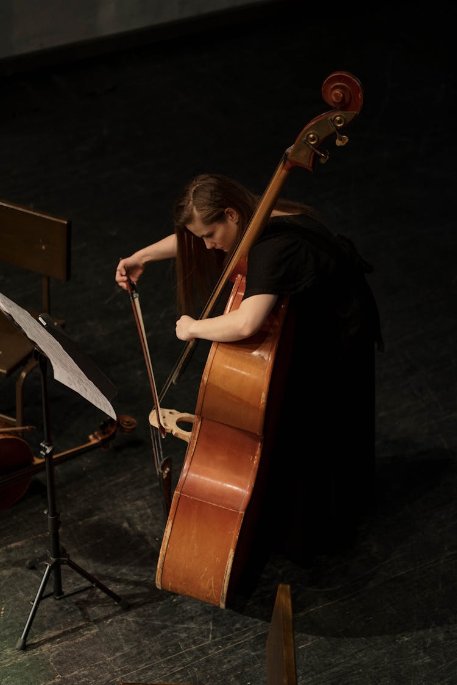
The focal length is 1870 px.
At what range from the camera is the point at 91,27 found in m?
11.7

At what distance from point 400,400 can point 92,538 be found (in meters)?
1.68

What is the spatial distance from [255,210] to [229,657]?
1442mm

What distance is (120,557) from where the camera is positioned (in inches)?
249

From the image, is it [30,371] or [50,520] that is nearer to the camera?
[50,520]

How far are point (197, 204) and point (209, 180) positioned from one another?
77 millimetres

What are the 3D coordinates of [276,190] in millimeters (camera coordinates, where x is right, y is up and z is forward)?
(128, 400, 4930)

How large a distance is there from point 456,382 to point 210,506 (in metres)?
2.44

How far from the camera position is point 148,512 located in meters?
6.61

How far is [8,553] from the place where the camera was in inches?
247

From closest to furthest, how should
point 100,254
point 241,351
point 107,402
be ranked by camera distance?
point 107,402 → point 241,351 → point 100,254

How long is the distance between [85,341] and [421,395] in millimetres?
1482

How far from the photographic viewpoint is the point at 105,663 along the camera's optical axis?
5.63 m

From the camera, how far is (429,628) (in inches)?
231

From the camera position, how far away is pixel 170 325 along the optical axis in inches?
323

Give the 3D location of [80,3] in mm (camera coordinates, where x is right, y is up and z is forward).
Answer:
(-924, 2113, 11641)

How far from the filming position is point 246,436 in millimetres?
5426

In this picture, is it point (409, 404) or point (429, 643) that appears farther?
point (409, 404)

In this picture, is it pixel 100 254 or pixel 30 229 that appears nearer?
pixel 30 229

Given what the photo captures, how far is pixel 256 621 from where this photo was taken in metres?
5.90

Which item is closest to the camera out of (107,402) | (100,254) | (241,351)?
(107,402)

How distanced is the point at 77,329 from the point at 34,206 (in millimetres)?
1471

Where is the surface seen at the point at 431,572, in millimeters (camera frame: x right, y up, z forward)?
(677, -766, 6230)
